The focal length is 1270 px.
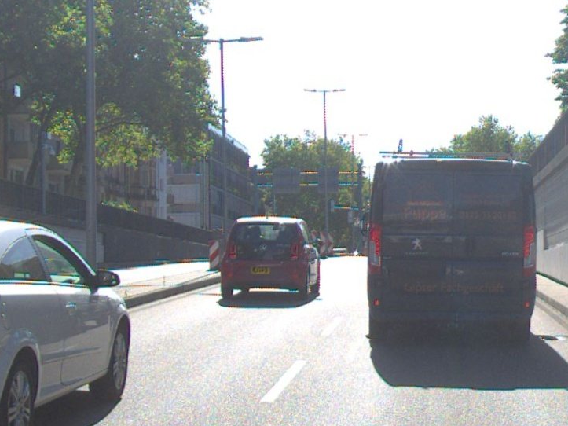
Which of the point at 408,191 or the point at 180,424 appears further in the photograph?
the point at 408,191

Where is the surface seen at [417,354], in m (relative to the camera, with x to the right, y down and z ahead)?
(1.51, 1.53, 14.32)

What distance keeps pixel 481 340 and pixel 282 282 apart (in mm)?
7380

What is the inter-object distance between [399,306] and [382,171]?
1494mm

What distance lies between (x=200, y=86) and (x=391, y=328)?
65.7m

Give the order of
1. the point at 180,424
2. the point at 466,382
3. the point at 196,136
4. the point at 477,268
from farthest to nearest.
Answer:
the point at 196,136 → the point at 477,268 → the point at 466,382 → the point at 180,424

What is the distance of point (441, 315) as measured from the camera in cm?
1454

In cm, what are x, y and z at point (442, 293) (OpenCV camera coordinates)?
(183, 88, 1452)

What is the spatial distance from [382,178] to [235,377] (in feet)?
11.0

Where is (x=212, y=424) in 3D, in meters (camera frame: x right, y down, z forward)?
(-0.52, 1.49, 9.57)

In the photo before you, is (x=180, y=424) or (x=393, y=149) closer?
(x=180, y=424)

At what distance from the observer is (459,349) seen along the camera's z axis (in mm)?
14735

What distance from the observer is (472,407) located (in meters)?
10.1

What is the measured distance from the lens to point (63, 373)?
892 centimetres

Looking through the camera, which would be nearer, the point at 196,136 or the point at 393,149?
the point at 393,149

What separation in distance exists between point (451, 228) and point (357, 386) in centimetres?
340

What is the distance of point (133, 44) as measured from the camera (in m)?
67.4

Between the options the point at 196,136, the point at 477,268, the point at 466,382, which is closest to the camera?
the point at 466,382

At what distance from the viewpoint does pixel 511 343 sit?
15.6m

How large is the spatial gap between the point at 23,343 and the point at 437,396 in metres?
4.22

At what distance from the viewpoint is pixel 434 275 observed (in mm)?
14351

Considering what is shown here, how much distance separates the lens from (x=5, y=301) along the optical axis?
7900mm

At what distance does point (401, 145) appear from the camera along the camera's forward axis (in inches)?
587
